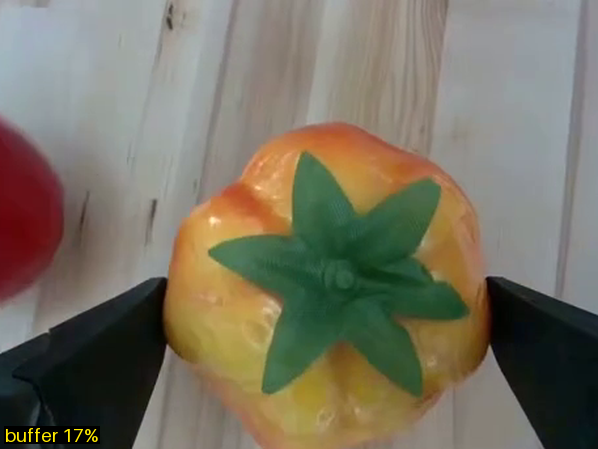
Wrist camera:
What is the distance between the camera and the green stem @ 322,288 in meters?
0.075 m

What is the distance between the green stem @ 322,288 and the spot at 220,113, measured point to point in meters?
0.085 m

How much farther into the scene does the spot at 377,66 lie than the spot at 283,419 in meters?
0.061 m

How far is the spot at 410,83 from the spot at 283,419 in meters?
0.106 m

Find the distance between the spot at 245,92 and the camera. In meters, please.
0.139 m

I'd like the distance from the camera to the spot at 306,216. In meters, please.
0.079 m

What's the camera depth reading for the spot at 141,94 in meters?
0.142 m

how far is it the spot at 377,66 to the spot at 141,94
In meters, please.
0.079 m

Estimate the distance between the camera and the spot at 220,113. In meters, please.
0.139 m

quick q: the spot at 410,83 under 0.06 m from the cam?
no

